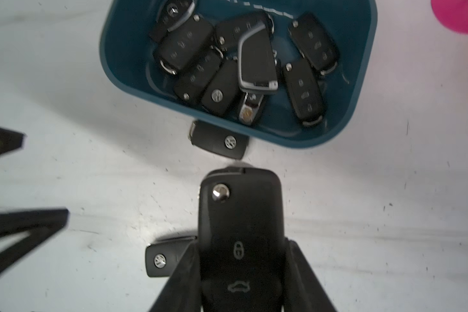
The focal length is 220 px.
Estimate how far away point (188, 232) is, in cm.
24.1
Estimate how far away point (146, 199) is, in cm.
24.8
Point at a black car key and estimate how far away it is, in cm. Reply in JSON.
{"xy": [315, 45], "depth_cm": 24.2}
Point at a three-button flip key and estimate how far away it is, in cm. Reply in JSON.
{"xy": [229, 30], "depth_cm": 25.0}
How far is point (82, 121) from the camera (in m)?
0.267
